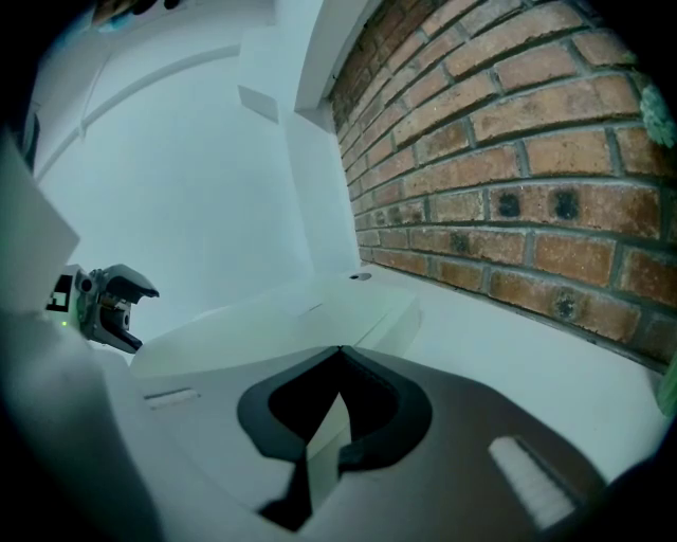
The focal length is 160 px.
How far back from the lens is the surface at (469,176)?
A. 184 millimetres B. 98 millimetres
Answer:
A.
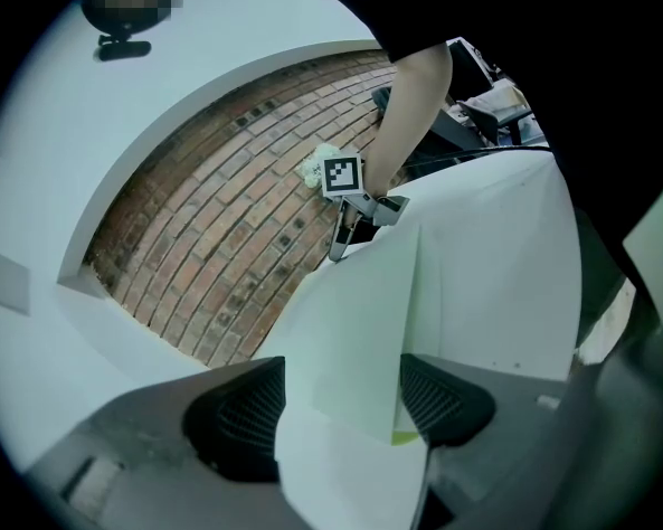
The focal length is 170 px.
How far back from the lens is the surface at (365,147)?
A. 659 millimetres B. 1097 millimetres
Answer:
A.
